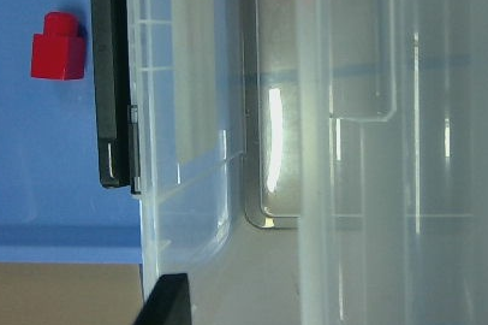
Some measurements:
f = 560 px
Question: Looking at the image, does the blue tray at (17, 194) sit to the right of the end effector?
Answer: no

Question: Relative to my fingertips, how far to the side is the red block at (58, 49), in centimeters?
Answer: From here, 22.8 centimeters left.

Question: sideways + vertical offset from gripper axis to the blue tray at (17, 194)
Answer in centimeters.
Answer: Go 27.6 centimeters left and 7.8 centimeters down.

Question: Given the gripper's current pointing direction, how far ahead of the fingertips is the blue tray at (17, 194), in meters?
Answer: 0.322 meters forward.

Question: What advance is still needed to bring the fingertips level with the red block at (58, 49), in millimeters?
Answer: About 312 millimeters.

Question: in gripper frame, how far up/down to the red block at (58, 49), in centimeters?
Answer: It's 5.0 centimeters up in the gripper's frame.

